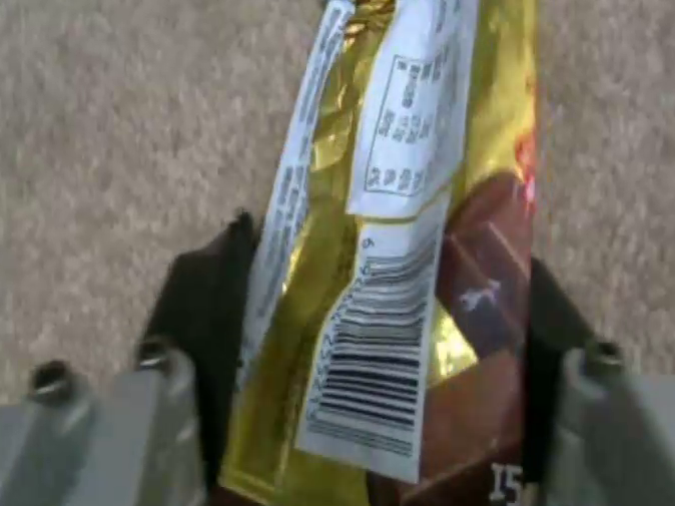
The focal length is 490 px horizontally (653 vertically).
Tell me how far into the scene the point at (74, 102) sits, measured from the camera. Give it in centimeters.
14.7 cm.
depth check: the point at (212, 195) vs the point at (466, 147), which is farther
The point at (212, 195).
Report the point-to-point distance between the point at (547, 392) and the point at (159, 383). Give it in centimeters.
6.8 cm.
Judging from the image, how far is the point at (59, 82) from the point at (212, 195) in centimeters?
6.2 cm.
